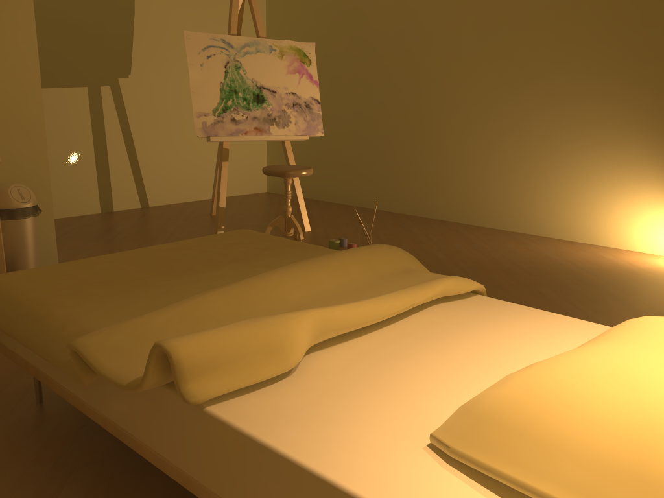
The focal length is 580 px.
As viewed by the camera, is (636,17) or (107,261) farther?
(636,17)

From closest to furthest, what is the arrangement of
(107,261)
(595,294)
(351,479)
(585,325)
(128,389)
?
1. (351,479)
2. (128,389)
3. (585,325)
4. (107,261)
5. (595,294)

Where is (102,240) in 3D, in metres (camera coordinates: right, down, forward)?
(-1.64, -0.06, 4.10)

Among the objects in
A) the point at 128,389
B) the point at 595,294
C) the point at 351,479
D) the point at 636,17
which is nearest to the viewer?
the point at 351,479

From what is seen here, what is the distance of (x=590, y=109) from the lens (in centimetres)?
416

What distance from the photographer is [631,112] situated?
3.99 m

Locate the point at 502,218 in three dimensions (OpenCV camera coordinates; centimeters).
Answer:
(141, -25, 475)

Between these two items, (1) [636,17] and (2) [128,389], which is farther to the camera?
(1) [636,17]

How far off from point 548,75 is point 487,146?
0.70 m

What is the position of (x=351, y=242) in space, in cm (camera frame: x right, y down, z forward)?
(14, -4, 393)

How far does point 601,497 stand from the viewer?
2.55 ft

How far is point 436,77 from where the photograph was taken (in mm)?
4927

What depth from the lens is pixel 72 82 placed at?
472 cm

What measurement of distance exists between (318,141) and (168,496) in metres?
4.81

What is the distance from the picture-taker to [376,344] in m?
1.44

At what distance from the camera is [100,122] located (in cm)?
496

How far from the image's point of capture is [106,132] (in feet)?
16.5

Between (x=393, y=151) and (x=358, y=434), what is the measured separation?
177 inches

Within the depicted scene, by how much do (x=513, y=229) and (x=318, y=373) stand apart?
377 cm

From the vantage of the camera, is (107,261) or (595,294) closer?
(107,261)

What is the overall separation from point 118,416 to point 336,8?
4.97 m

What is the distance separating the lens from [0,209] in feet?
9.66

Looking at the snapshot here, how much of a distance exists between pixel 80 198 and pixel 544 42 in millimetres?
3962
